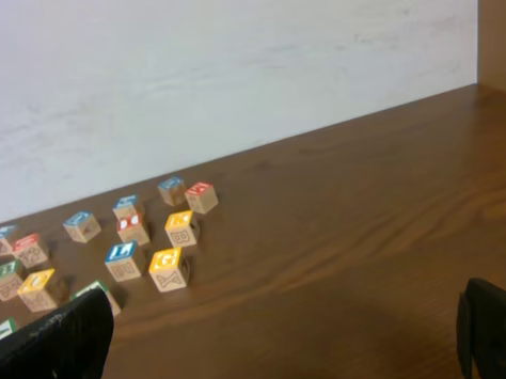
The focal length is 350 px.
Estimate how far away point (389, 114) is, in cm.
63.6
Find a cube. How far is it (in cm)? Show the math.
Location: (169, 267)
Opposite edges: (164, 249), (174, 289)
Apparent size = sqrt((174 - 164)^2 + (289 - 249)^2) = 41 px
Real size ≈ 4.1 cm
Depth = focal length * real size / apparent size = 350 * 4.1 / 41 = 35.0 cm
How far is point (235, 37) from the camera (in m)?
0.540
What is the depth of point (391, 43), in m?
0.602
